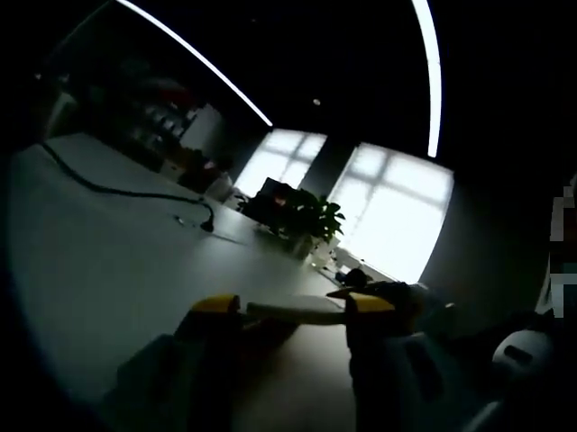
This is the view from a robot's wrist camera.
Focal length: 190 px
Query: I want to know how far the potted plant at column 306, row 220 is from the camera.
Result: Looks like 1064 millimeters.
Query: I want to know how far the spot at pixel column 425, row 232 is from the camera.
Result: Looks like 2069 millimeters.
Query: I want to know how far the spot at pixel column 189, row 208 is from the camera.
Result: Looks like 564 millimeters.
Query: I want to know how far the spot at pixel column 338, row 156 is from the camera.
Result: Looks like 3149 millimeters.
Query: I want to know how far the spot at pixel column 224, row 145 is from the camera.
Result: Looks like 4502 millimeters.
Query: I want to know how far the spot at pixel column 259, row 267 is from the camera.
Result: Looks like 441 millimeters.
